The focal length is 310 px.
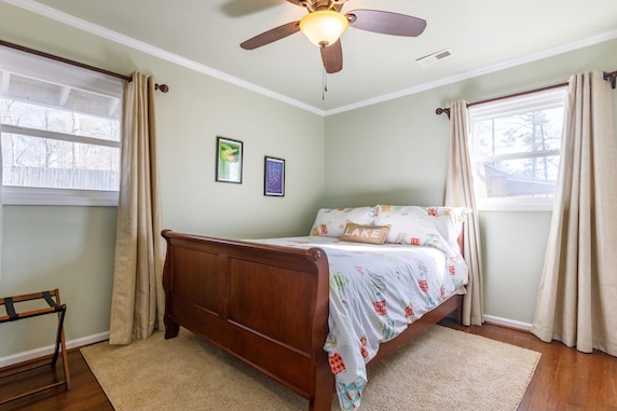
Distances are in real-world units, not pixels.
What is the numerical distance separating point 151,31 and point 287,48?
3.51ft

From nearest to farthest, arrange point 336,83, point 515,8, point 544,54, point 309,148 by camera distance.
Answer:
1. point 515,8
2. point 544,54
3. point 336,83
4. point 309,148

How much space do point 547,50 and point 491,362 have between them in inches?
102

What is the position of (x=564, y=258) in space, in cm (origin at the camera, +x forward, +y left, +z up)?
(248, -207, -43)

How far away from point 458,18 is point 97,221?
3.09m

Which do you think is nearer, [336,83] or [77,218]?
[77,218]

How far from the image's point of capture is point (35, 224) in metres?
2.09

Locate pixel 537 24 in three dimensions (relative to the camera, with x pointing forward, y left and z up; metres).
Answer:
(2.30, -1.68, 1.33)

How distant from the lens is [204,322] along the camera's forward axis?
205cm

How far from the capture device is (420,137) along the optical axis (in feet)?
11.0

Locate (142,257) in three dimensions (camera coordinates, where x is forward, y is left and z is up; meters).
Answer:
(2.36, 1.30, -0.41)

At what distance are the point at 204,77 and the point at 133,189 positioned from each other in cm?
137

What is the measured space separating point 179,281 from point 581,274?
3.04m

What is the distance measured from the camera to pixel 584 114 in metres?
2.38

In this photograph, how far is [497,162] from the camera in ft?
9.68

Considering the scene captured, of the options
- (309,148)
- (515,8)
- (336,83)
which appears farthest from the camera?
(309,148)

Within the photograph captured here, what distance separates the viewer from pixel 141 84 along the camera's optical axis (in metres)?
2.45

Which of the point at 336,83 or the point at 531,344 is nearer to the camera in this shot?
the point at 531,344

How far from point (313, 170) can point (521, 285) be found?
262cm

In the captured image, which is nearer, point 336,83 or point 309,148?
point 336,83

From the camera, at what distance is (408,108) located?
347cm

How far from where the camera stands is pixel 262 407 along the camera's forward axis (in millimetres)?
1576

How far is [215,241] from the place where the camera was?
1929 millimetres
